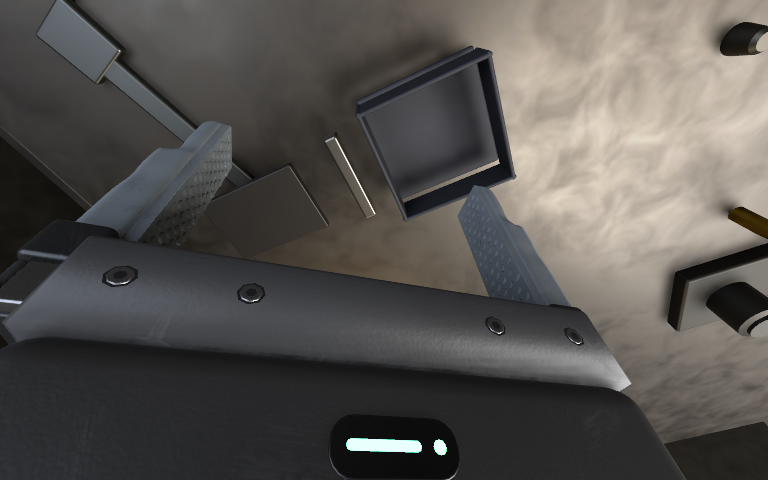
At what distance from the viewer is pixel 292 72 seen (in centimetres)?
29.9

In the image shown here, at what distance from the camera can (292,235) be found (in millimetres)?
356

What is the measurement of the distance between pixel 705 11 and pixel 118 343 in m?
0.473

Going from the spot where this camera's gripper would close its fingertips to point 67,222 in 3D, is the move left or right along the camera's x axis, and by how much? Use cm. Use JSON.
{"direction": "left", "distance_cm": 5.6}

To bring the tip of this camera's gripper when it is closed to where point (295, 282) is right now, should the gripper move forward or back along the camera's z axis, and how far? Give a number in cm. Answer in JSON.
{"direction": "back", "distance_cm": 8.7}

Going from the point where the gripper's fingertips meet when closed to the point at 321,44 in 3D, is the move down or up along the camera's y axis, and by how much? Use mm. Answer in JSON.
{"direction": "up", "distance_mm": 147}

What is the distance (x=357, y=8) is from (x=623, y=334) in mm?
654

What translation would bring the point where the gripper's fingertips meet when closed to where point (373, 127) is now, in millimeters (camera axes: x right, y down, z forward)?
(1, -85, 175)

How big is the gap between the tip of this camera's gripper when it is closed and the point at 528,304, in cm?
9.7

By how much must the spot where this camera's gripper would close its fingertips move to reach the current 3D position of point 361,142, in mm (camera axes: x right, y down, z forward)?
(-12, -75, 192)

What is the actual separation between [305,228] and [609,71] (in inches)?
13.77

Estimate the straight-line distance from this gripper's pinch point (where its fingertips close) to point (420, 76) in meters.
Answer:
0.181

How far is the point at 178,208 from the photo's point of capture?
94 mm

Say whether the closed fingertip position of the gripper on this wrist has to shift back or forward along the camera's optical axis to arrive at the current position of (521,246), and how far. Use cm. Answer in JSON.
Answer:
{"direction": "back", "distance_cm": 2.7}

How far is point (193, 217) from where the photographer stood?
108mm

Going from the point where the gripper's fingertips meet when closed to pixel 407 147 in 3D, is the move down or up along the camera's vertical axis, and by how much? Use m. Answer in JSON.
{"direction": "up", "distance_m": 0.069}

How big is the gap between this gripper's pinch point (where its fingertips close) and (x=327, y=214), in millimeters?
247

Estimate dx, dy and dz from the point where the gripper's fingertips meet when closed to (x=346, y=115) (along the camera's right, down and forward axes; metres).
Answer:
(-0.026, -0.097, 0.175)

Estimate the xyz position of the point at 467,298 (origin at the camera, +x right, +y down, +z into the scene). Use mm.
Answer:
(19, 13, 73)

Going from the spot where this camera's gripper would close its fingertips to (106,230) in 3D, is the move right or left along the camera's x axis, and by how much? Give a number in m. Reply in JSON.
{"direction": "left", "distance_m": 0.049}
